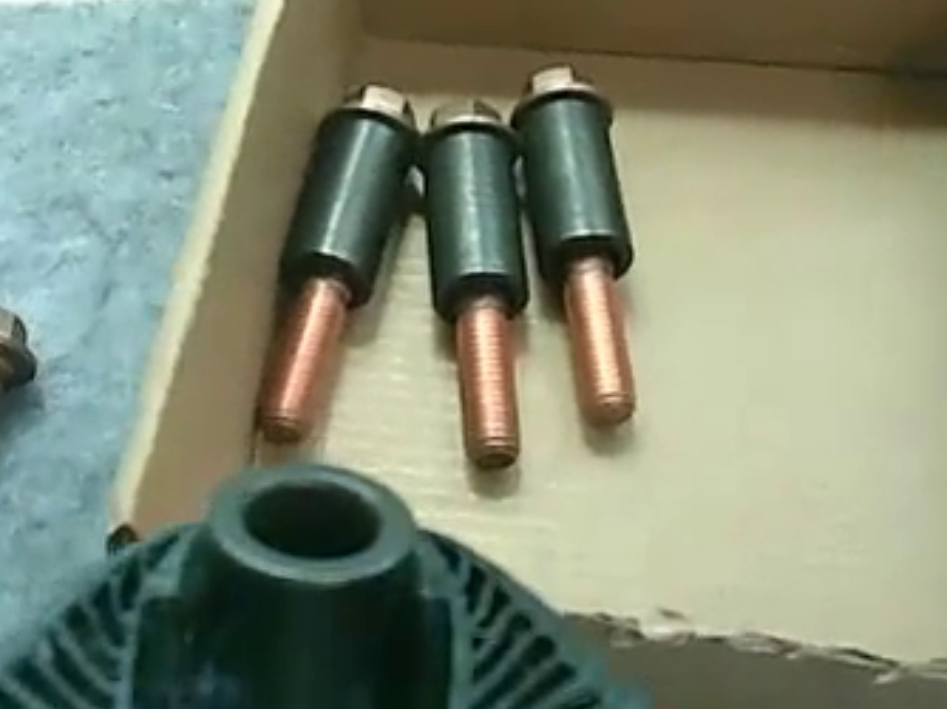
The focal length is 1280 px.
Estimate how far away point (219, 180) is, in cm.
20.0
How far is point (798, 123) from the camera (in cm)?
27.0
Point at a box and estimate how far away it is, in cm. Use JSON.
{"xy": [914, 517], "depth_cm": 21.7}
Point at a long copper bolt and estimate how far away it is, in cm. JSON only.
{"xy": [310, 344], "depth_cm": 23.1}
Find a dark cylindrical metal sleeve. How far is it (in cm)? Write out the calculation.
Location: (327, 613)
Endpoints: (205, 672), (384, 672)
Size in the image = 384 - 205 = 179 px
Physical size ≈ 1.5 cm
Distance = focal length × physical size / size in the image = 1280 × 1.5 / 179 = 10.7 cm
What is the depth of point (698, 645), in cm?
16.2
